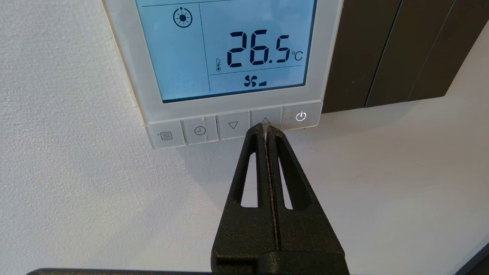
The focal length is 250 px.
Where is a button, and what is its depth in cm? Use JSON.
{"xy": [233, 123], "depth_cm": 12.1}
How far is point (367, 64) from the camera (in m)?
0.128
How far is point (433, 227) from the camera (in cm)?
28.6
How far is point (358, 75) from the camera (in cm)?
13.1
